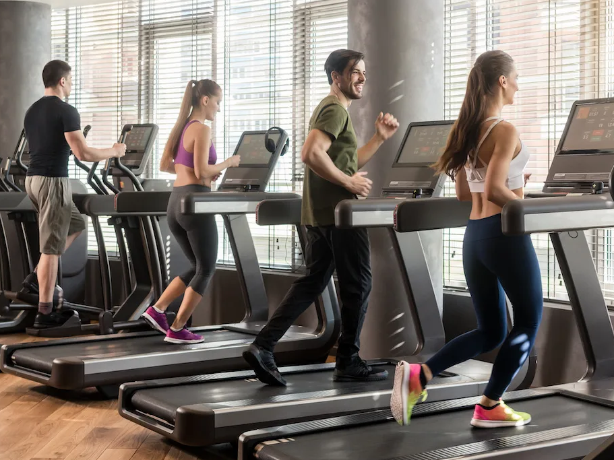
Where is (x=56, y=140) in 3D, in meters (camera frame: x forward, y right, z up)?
(5.66, -1.63, 0.58)

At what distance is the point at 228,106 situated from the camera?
22.7 feet

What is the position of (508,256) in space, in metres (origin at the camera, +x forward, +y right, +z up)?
(2.98, 0.68, -0.09)

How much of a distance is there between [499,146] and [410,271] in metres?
1.36

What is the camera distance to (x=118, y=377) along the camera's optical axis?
175 inches

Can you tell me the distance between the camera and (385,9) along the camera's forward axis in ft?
16.1

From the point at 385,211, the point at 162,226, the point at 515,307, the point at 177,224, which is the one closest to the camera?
the point at 515,307

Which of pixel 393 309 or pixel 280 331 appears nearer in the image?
pixel 280 331

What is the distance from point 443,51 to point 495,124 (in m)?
2.12

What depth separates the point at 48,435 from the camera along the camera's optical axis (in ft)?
12.6

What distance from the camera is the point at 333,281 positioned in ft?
18.8

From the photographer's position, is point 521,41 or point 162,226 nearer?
point 521,41

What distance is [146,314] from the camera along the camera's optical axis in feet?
16.5

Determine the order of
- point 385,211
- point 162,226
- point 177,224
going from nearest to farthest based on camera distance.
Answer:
1. point 385,211
2. point 177,224
3. point 162,226

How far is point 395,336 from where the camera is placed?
16.4 ft

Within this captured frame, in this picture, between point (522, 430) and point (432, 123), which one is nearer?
point (522, 430)

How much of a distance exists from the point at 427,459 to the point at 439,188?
168cm

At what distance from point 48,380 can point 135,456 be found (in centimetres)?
104

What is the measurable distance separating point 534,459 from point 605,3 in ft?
9.24

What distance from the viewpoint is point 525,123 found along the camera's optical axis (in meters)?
5.10

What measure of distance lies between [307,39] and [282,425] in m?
3.84

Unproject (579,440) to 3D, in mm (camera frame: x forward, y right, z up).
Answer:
(2999, 929, -715)

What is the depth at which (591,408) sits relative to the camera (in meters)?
3.44
